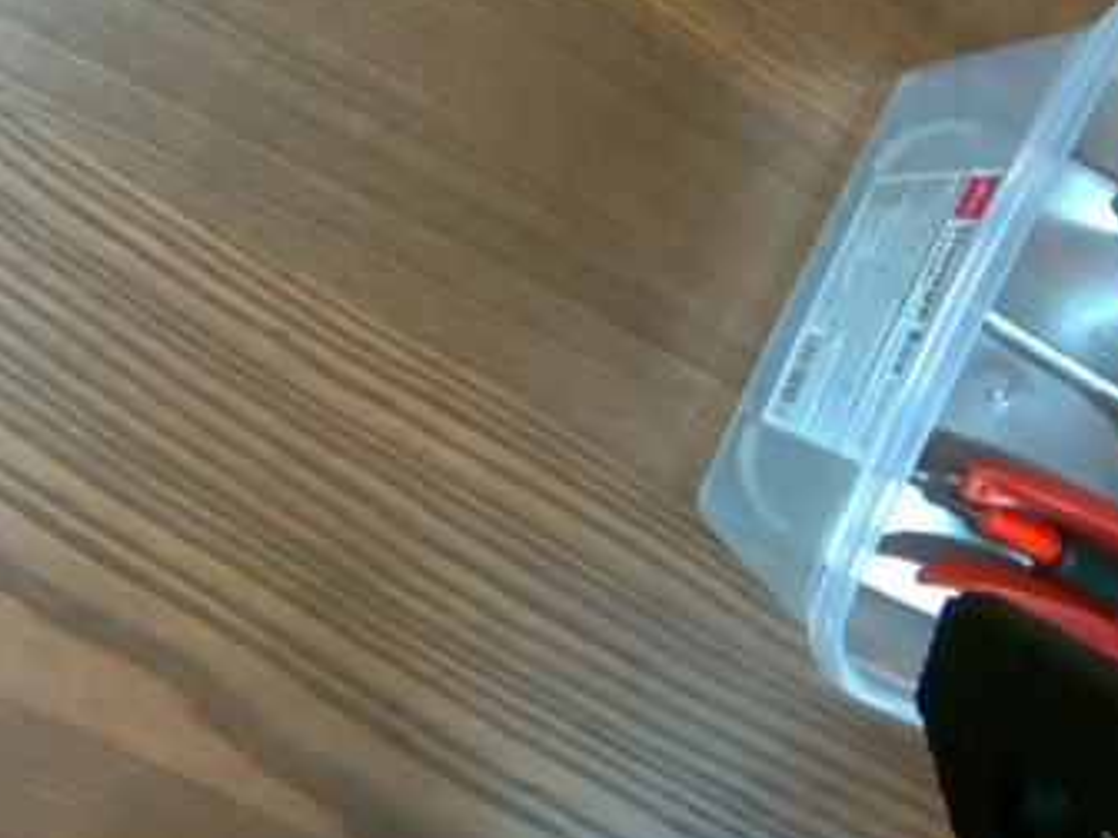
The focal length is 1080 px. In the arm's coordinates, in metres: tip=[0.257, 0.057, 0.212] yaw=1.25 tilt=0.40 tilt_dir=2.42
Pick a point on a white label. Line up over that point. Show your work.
White label: pixel (923, 211)
Going straight down, the gripper lands at: (294, 311)
Gap right in the image ≈ 0.162 m
Gap up in the image ≈ 0.032 m
Image right, in the arm's axes = (cos(yaw), sin(yaw)) = (cos(1.25), sin(1.25)) = (0.315, 0.949)
Image up, in the arm's axes = (-sin(yaw), cos(yaw)) = (-0.949, 0.315)
Move = gap right × image right + gap up × image up = 0.162 × (0.315, 0.949) + 0.032 × (-0.949, 0.315) = (0.021, 0.164) m
New position = tip + move = (0.257, 0.057) + (0.021, 0.164) = (0.278, 0.221) m
Distance to move = √(0.021² + 0.164²) = 0.165 m
Lined up before the move (within 0.02 m)? 0.165 ≥ 0.02, so no
